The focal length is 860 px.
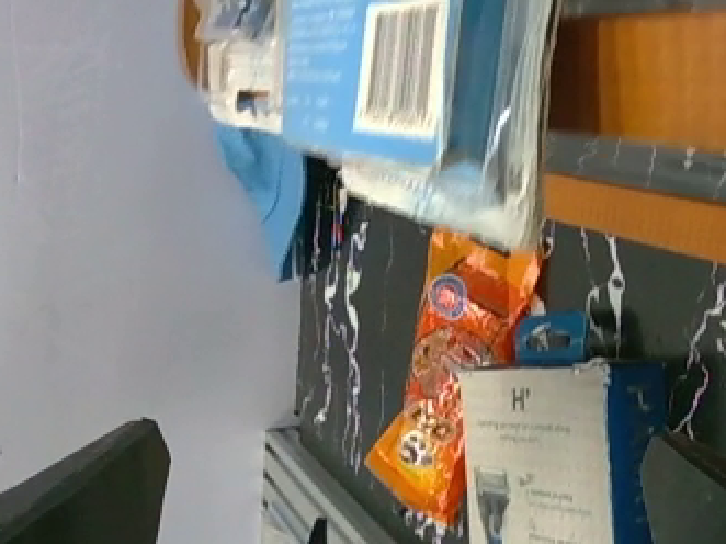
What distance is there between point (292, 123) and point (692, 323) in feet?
0.656

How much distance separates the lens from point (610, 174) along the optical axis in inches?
14.67

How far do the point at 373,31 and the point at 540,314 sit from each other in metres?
0.274

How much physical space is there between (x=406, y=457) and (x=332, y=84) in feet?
1.119

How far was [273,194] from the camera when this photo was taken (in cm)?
69.9

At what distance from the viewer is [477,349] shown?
44.9cm

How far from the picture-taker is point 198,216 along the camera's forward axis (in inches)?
29.20

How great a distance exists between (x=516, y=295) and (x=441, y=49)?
0.964 feet

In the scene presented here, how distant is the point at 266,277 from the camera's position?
778mm

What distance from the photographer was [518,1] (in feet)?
0.472

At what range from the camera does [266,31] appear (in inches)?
10.95

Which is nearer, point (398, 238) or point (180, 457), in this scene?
point (398, 238)

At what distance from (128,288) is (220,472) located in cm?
19.9

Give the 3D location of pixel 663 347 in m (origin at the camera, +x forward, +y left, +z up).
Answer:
(0.347, -0.124, -0.031)

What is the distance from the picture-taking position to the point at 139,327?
74.3 cm

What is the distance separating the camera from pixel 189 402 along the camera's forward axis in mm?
775

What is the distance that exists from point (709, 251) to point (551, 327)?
105mm

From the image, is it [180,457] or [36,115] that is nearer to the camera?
[36,115]

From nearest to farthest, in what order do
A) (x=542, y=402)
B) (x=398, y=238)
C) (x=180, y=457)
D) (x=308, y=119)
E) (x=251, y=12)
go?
(x=308, y=119), (x=251, y=12), (x=542, y=402), (x=398, y=238), (x=180, y=457)

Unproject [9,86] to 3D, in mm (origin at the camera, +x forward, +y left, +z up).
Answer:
(663, 262, 137)

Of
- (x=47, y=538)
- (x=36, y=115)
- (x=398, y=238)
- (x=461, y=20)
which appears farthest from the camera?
(x=36, y=115)

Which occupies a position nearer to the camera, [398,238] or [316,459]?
[398,238]

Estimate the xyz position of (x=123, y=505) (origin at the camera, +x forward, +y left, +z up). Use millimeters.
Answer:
(129, 36, -35)
